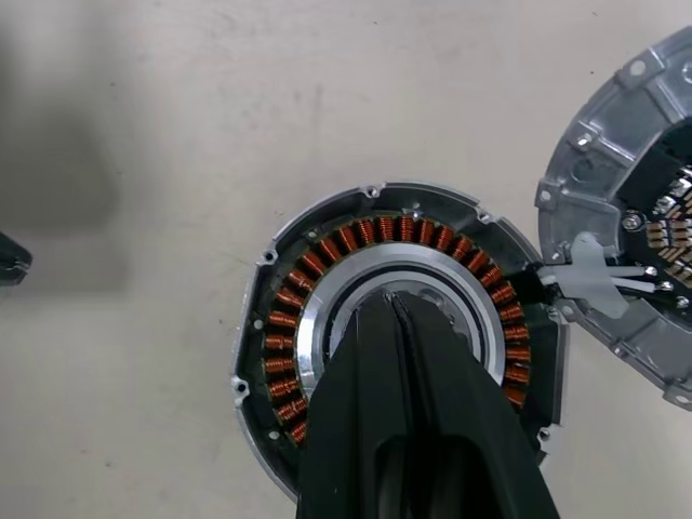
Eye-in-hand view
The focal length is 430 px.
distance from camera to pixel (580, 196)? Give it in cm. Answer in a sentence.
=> Pixel (580, 196) sits about 10.9 cm away.
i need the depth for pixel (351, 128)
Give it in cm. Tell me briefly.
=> Somewhere near 15.5 cm.
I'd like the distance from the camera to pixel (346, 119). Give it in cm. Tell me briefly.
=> Around 15.6 cm.
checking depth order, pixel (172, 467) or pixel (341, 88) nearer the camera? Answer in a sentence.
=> That would be pixel (172, 467).
